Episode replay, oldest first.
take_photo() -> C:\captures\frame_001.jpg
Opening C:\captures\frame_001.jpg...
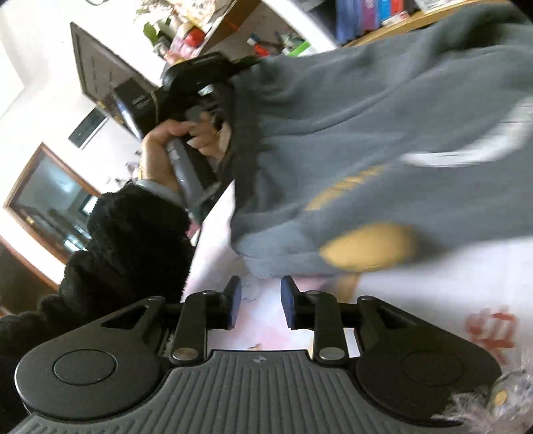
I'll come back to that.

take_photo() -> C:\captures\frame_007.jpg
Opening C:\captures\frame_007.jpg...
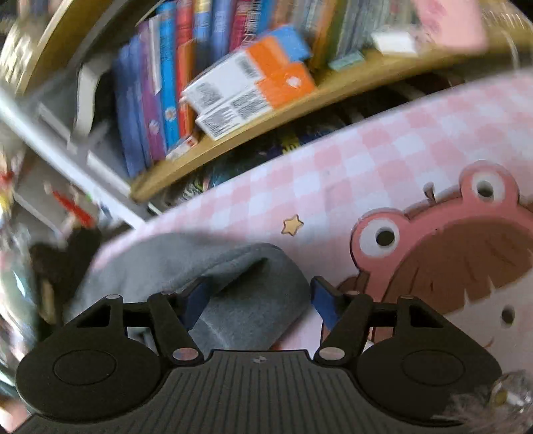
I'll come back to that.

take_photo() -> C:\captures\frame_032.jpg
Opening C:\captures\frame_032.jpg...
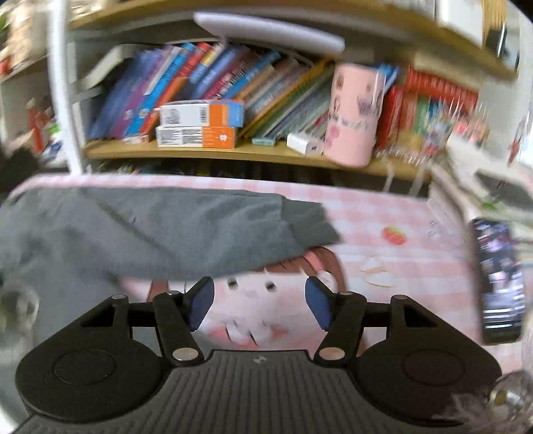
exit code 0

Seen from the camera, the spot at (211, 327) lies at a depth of 0.7 feet.
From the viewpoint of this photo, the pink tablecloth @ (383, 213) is 1.2 feet away.
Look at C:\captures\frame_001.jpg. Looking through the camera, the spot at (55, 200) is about 7.3 feet away.
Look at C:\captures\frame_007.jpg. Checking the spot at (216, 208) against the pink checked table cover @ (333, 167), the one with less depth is the pink checked table cover @ (333, 167).
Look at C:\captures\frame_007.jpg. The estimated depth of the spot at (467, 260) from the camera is 0.4 feet.
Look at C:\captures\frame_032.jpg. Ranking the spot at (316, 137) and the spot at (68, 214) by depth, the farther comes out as the spot at (316, 137).
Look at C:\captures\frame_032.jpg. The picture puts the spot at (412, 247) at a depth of 0.9 feet.
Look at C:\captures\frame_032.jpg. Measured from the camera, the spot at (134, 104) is 1.4 feet away.
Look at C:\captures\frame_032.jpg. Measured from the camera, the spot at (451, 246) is 1.0 feet away.
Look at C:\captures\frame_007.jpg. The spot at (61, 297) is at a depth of 1.3 feet.
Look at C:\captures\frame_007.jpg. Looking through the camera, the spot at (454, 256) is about 0.4 feet away.
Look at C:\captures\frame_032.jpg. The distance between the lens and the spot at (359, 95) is 1.0 feet.
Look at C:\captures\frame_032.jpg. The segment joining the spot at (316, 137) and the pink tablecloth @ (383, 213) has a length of 0.6 feet.
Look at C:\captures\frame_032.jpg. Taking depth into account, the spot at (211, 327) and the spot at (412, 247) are 0.9 feet apart.
